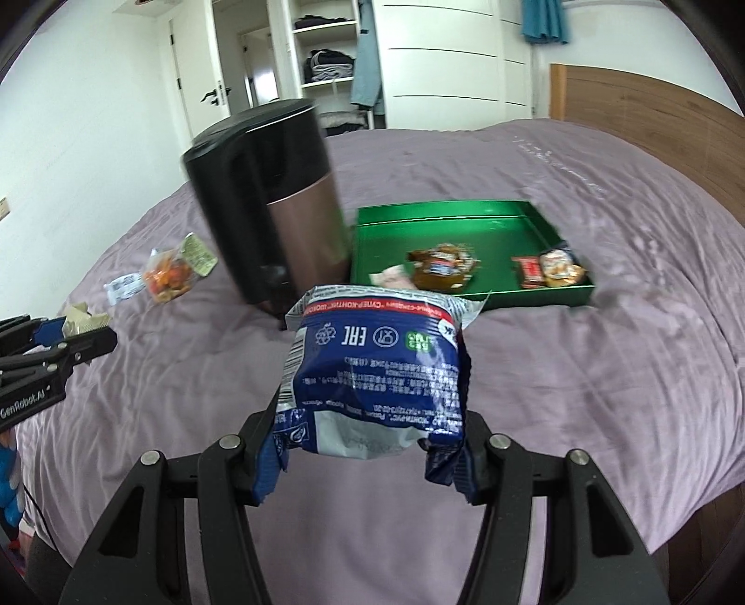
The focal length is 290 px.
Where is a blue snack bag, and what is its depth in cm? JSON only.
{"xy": [377, 368], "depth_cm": 8.1}
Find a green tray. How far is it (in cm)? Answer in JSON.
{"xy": [443, 219], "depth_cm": 43.9}
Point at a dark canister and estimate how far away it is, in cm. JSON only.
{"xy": [275, 200], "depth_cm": 22.6}
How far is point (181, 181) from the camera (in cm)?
176.5
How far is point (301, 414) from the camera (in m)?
0.082
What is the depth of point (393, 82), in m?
1.141
